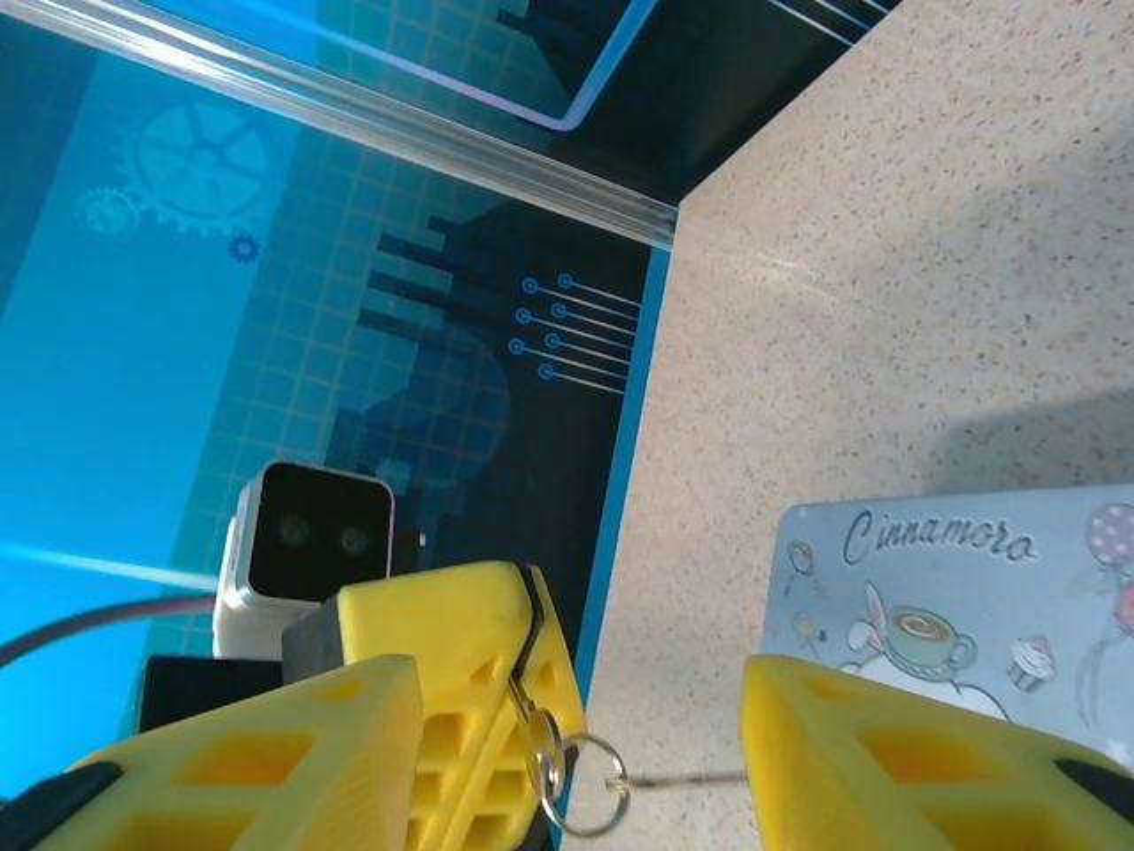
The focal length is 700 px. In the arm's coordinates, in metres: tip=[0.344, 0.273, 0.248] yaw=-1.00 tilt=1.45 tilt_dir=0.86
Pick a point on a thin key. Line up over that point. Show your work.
Thin key: at (711, 779)
Going straight down, the gripper lands: right of the image
Offset right in the image: about -0.324 m
Offset up in the image: about 0.123 m
Image right, in the arm's axes = (cos(yaw), sin(yaw)) = (cos(-1.00), sin(-1.00)) = (0.540, -0.841)
Image up, in the arm's axes = (-sin(yaw), cos(yaw)) = (0.841, 0.540)
Move = offset right * image right + offset up * image up = -0.324 * (0.540, -0.841) + 0.123 * (0.841, 0.540) = (-0.072, 0.339) m
Goal = tip + move = (0.344, 0.273) + (-0.072, 0.339) = (0.272, 0.612) m
Length of the move = sqrt((-0.072)^2 + 0.339^2) = 0.347 m
Lined up to begin with (within 0.02 m)? 0.347 >= 0.02, so no
